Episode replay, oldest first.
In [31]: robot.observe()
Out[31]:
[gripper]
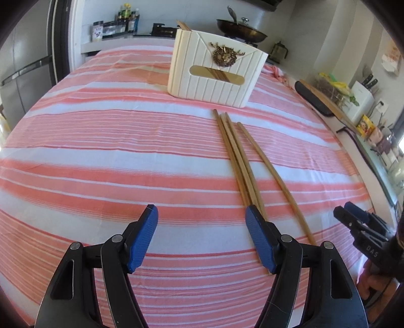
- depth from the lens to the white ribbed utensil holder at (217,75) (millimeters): 231
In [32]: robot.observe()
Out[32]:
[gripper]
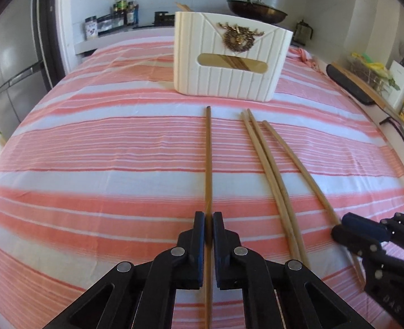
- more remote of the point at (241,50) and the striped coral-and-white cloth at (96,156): point at (241,50)
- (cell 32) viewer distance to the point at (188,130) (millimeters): 190
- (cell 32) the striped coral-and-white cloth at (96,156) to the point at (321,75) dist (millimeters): 710
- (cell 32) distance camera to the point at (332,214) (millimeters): 131
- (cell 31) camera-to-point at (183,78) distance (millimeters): 232
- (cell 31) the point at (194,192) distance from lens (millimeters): 152
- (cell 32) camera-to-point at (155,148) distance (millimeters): 168
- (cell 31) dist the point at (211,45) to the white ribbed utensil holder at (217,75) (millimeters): 57
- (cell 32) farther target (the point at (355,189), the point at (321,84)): point at (321,84)
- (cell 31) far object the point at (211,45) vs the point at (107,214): point at (211,45)
